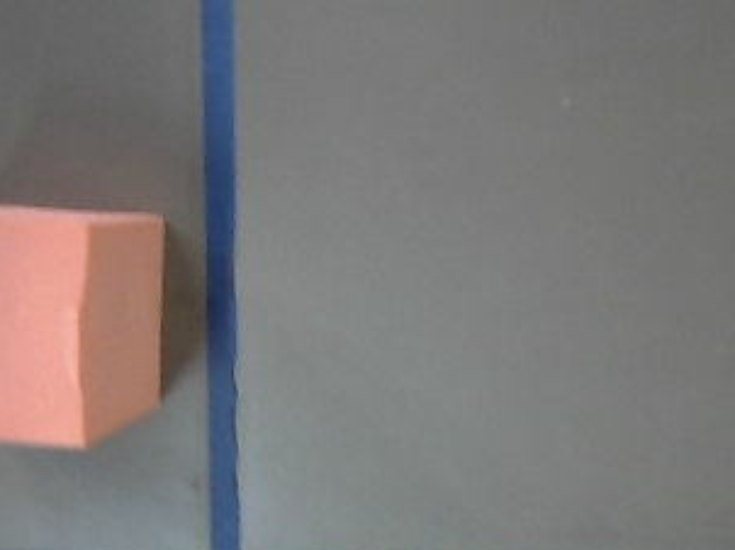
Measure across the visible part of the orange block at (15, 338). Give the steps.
True span ≈ 6.4 cm
Opposite edges: (13, 442), (19, 206)
Apparent span = √((19 − 13)² + (442 − 206)²) = 236 px
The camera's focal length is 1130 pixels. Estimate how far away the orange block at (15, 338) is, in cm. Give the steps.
Depth = focal length × true span / apparent span = 1130 × 6.4 / 236 = 30.6 cm
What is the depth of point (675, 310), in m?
0.36
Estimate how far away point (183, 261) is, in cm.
36.0
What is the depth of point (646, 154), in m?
0.35
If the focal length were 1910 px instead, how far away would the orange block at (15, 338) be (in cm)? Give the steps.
Depth = focal length × true span / apparent span = 1910 × 6.4 / 236 = 51.8 cm
